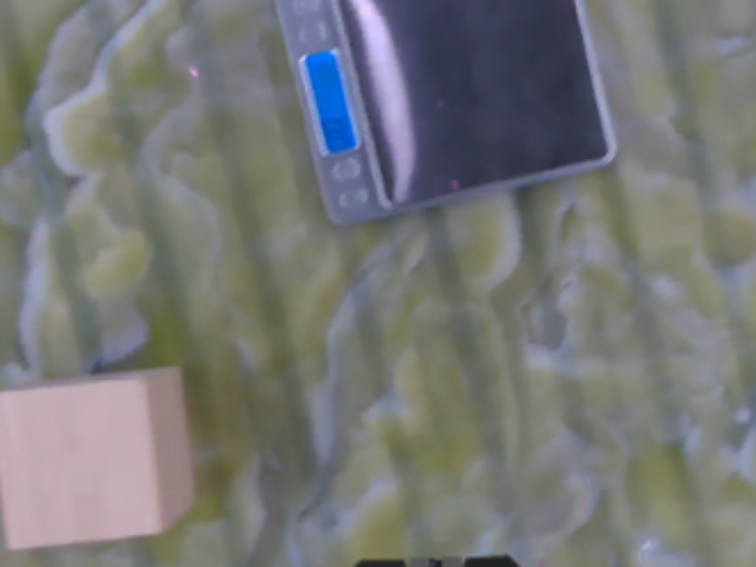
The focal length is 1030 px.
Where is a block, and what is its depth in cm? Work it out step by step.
Pixel: (94, 449)
Edges: (82, 379), (104, 540)
Span in pixels = √((104 - 82)² + (540 - 379)²) = 162 px
Physical span ≈ 6.2 cm
Distance from the camera = focal length · physical span / span in pixels = 1030 · 6.2 / 162 = 39.4 cm
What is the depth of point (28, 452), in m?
0.394
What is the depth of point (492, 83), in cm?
43.9
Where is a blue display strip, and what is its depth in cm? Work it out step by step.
Pixel: (322, 62)
Edges: (318, 53), (343, 150)
Span in pixels = √((343 - 318)² + (150 - 53)²) = 100 px
Physical span ≈ 4.3 cm
Distance from the camera = focal length · physical span / span in pixels = 1030 · 4.3 / 100 = 44.3 cm
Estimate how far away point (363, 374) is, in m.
0.455
